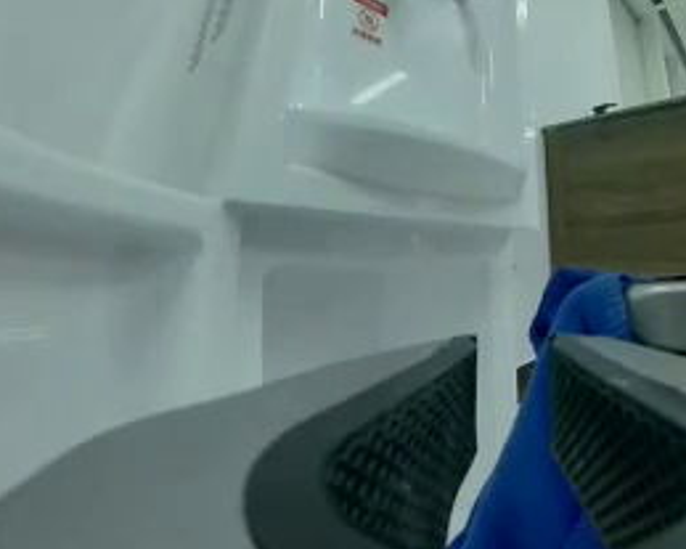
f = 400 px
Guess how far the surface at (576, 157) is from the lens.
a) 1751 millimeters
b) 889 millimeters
b
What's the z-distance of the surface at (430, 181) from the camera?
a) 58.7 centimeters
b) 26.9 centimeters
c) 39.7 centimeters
b
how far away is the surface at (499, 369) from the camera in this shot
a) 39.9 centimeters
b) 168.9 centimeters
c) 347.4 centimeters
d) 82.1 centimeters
a
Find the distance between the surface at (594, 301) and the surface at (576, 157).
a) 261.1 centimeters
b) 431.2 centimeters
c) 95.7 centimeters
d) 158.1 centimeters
c
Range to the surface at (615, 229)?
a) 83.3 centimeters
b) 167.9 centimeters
a
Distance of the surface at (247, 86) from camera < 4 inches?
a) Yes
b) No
b
